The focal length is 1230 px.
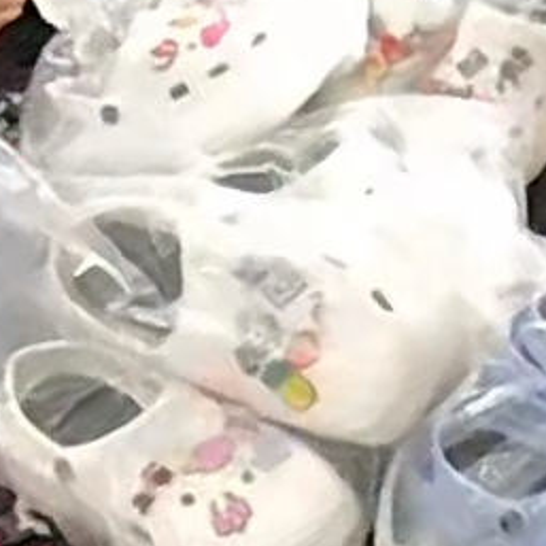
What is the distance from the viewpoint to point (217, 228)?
29.62 inches

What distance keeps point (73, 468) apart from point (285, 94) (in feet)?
1.136

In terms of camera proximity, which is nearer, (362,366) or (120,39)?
(362,366)

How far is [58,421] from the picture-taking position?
739 mm

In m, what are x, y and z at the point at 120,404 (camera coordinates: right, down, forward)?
(-0.089, 0.077, 0.720)

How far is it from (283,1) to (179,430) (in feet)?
1.195

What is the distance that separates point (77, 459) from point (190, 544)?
3.41 inches

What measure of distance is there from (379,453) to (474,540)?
7.6cm

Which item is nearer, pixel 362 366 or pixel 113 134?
pixel 362 366

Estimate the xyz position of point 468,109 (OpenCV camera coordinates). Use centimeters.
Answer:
(15.4, -12.8, 96.0)

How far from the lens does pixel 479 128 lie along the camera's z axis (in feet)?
3.102

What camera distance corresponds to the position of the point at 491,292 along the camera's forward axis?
31.83 inches

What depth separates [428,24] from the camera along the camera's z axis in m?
1.021

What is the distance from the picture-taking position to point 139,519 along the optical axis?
72.0 cm

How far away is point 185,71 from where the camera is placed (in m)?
0.939

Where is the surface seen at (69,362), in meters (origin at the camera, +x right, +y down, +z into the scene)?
(-0.125, 0.055, 0.764)

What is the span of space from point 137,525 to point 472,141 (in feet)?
1.317

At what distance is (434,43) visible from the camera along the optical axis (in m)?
1.020

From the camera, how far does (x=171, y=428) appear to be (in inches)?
28.22

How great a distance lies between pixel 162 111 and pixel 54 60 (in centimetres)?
12.1
